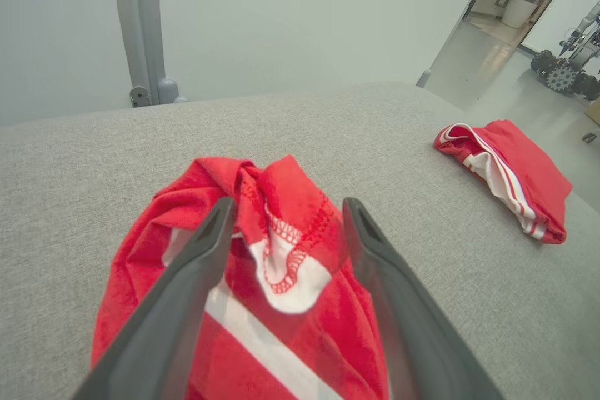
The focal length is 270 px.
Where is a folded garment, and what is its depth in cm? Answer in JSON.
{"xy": [508, 172], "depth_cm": 30.0}
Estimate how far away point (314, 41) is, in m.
0.693
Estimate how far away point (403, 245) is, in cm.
23.2
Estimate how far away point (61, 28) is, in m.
0.424
